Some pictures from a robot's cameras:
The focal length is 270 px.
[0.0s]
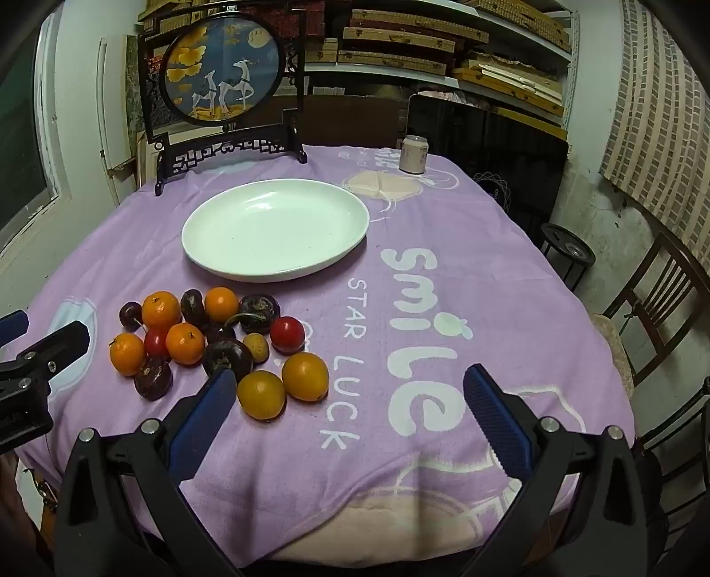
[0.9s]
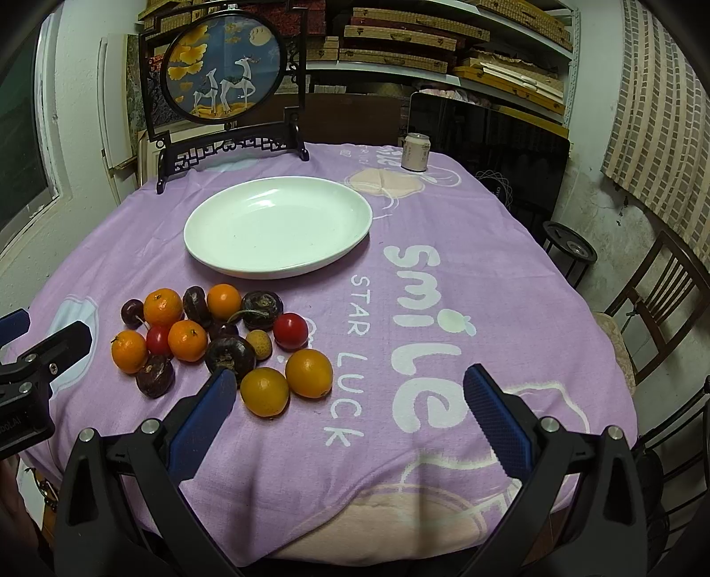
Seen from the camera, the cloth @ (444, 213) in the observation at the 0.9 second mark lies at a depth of 0.437 m.
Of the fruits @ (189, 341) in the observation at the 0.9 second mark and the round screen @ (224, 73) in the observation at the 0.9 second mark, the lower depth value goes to the fruits.
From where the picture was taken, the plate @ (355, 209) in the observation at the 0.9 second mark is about 0.383 m away.
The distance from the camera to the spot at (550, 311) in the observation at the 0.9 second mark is 0.273 m.
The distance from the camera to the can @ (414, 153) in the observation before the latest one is 0.577 m.
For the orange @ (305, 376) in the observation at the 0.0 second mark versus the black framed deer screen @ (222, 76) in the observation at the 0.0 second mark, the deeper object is the black framed deer screen.
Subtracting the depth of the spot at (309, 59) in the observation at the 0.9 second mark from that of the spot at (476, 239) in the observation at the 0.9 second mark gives -0.553 m.
